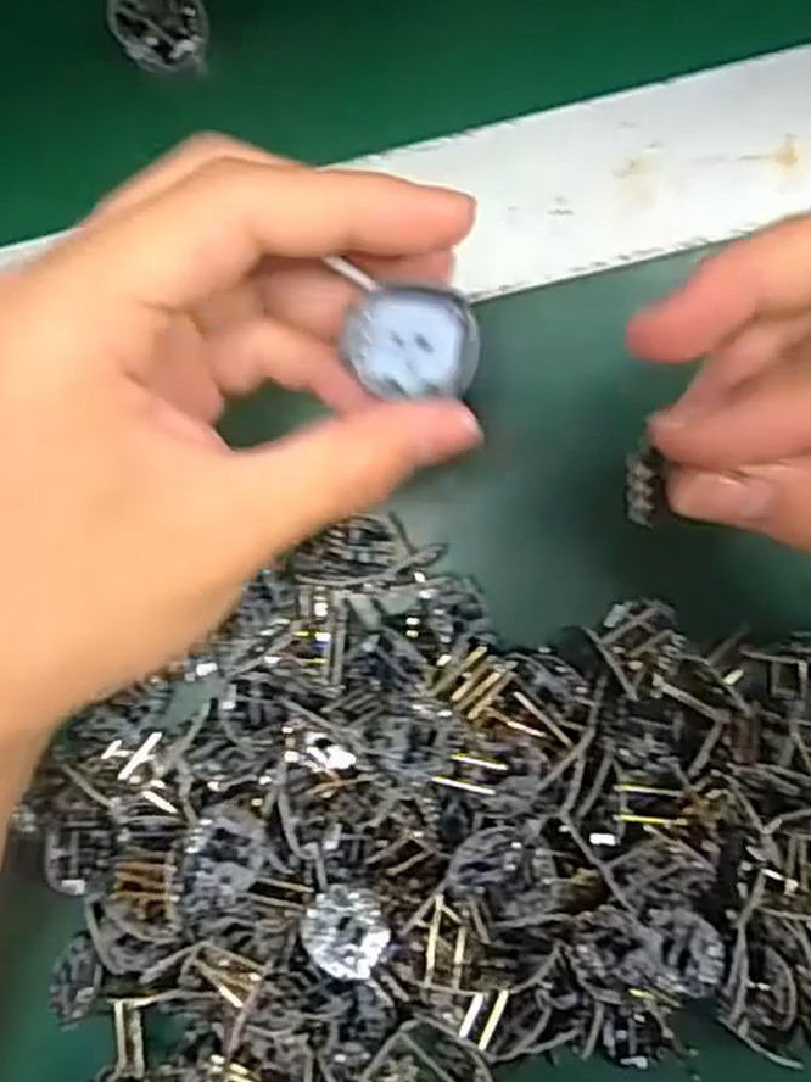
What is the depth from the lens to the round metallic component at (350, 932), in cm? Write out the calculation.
Opposite edges: (344, 884), (344, 980)
Physical size across the view ≈ 2.7 cm
Apparent size = 980 − 884 = 96 px
Focal length ≈ 970 px
Depth = focal length × physical size ÷ apparent size = 970 × 2.7 ÷ 96 = 27.3 cm
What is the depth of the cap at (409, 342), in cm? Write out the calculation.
Opposite edges: (339, 342), (480, 342)
Physical size across the view ≈ 2.9 cm
Apparent size = 480 − 339 = 141 px
Depth = focal length × physical size ÷ apparent size = 970 × 2.9 ÷ 141 = 20.0 cm
